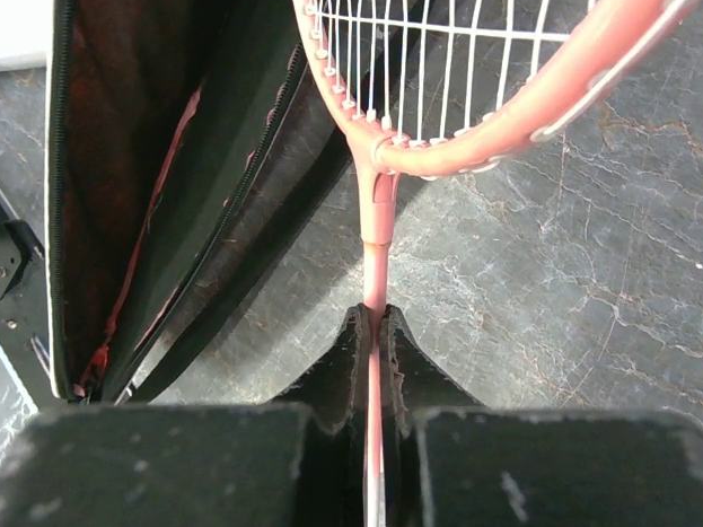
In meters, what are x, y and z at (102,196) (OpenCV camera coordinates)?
(-0.140, -0.038, 0.283)

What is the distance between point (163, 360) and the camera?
1.357 ft

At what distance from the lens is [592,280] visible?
25.5 centimetres

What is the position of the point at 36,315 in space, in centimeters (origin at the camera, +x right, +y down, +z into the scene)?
(-30.6, 5.1, 49.3)

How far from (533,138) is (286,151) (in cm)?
28.2

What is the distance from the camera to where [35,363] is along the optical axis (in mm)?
495

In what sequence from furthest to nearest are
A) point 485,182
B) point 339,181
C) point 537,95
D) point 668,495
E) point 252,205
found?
point 252,205, point 339,181, point 485,182, point 537,95, point 668,495

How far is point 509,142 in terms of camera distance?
0.084 metres

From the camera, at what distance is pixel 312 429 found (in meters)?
0.039

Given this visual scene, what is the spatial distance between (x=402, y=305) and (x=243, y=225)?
13.8 centimetres

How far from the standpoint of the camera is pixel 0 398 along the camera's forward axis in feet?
1.739

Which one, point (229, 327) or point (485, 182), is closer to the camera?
point (485, 182)

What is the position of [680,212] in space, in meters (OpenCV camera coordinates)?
(0.166, -0.026, 0.234)

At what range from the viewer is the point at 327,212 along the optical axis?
1.093ft

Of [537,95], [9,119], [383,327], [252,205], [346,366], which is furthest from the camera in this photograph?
[9,119]

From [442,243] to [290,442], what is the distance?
0.884ft

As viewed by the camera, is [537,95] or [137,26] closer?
[537,95]

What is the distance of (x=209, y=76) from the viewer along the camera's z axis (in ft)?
1.037

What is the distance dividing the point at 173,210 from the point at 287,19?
0.139 m

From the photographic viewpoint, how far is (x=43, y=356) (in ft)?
1.596

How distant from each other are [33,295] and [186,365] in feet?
0.675

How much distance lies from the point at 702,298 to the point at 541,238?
0.275 ft

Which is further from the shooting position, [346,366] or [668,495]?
[346,366]
